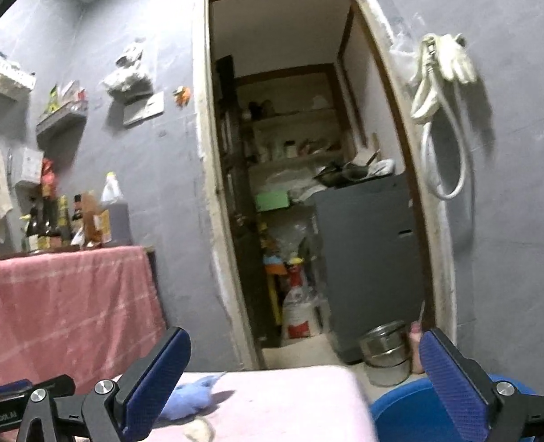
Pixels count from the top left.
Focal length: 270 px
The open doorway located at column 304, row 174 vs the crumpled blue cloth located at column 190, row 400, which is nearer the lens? Pretty sure it's the crumpled blue cloth.
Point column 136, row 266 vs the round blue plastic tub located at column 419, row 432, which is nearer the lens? Pretty sure it's the round blue plastic tub located at column 419, row 432.
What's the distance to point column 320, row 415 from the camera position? It's 24.7 cm away.
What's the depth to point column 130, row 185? 85.9 cm.
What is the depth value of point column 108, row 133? 88.0 cm or so.
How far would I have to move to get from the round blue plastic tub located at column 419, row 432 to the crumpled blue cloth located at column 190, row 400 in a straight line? 38.3 cm or so.
